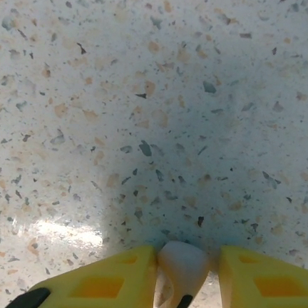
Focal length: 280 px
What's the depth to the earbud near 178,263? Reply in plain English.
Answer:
The earbud near 178,263 lies at roughly 8.7 centimetres from the camera.
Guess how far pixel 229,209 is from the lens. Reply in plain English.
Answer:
The range from the camera to pixel 229,209 is 8.8 centimetres.
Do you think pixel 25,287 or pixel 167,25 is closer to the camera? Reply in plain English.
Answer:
Measured from the camera, the closer of pixel 25,287 and pixel 167,25 is pixel 167,25.
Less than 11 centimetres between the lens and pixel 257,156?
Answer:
Yes
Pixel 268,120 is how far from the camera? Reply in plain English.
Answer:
The depth of pixel 268,120 is 8.1 centimetres.
